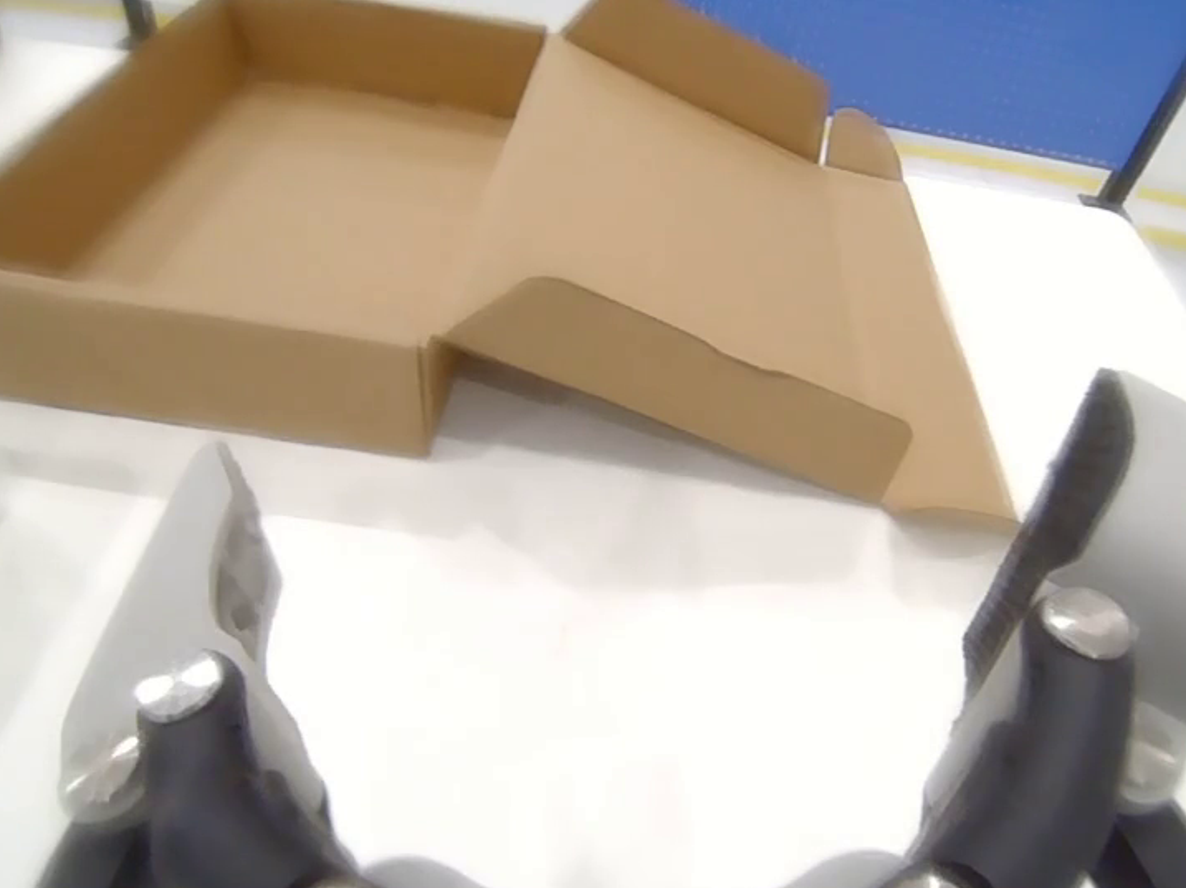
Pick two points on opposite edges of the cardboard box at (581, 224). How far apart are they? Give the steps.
Physical span ≈ 48.9 cm
Endpoints: (16, 159), (928, 265)
Span in the image = √((928 - 16)² + (265 - 159)²) = 918 px
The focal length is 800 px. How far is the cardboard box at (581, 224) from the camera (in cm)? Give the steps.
Distance = focal length × physical span / span in the image = 800 × 48.9 / 918 = 42.6 cm
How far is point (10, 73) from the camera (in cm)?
51.9
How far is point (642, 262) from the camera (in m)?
0.383
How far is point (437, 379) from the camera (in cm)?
33.0
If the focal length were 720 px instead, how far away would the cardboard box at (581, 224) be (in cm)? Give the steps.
Distance = focal length × physical span / span in the image = 720 × 48.9 / 918 = 38.4 cm
